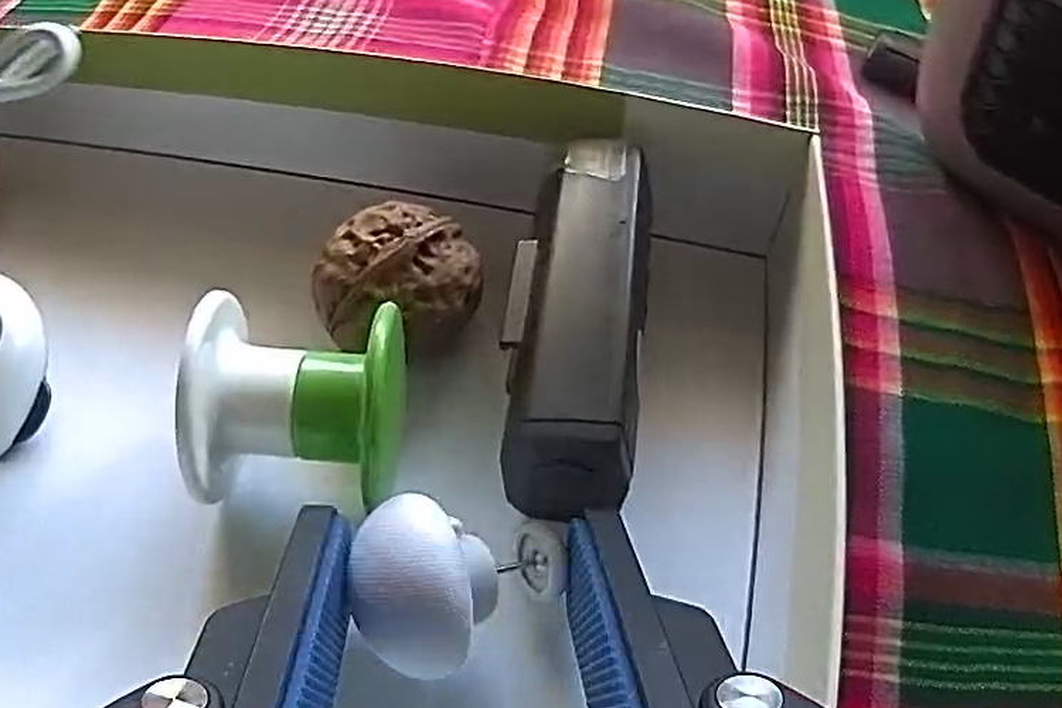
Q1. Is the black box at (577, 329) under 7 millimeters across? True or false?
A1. False.

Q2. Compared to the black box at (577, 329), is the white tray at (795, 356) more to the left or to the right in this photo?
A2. Right.

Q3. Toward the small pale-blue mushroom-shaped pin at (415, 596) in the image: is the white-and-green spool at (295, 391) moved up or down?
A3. Down.

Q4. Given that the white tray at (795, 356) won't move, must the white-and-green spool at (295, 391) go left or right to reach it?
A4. Right.

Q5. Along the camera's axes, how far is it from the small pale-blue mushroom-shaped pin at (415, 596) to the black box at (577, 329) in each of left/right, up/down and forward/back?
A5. Right by 24 millimeters, up by 33 millimeters, forward by 28 millimeters.

